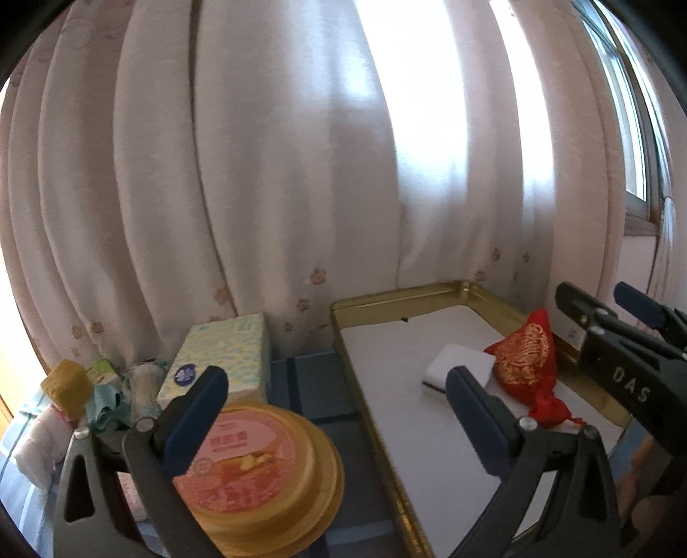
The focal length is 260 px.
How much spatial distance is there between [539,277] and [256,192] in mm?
410

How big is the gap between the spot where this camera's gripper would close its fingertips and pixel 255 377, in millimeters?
88

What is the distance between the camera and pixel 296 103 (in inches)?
7.52

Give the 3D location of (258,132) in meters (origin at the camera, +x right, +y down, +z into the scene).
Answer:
(-0.072, -0.148, 0.201)

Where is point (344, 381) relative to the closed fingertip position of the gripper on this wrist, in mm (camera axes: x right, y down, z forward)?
(7, 53, 121)

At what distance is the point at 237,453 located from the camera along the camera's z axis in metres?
0.121

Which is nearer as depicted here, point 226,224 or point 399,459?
point 399,459

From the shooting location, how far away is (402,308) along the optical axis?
32.3 centimetres

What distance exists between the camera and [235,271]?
0.261 metres

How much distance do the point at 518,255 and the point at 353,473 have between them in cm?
33.9

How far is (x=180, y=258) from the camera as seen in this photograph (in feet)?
0.767

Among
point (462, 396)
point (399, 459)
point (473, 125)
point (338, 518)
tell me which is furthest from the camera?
point (473, 125)

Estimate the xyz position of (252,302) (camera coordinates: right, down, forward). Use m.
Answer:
(-0.093, 0.010, 0.280)

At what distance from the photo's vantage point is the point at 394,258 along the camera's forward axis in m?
0.283

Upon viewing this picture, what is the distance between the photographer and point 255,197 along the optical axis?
228mm

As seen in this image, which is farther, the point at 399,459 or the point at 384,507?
the point at 399,459

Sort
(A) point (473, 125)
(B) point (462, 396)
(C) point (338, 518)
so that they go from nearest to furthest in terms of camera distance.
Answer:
(B) point (462, 396) → (C) point (338, 518) → (A) point (473, 125)

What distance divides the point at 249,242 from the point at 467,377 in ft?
0.741

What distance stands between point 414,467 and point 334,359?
155mm

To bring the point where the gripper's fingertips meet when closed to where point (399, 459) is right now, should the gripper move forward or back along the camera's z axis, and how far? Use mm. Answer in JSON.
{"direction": "forward", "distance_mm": 30}

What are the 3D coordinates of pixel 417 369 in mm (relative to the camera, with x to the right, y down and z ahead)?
(79, 74, 241)

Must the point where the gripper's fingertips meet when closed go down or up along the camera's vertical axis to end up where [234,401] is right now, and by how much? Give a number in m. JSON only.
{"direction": "down", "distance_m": 0.046}

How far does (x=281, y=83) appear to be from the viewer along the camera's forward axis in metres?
0.180

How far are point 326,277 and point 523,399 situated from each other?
0.757 feet

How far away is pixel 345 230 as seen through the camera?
0.846 ft

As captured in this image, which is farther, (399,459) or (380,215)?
(380,215)

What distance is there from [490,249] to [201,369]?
1.130ft
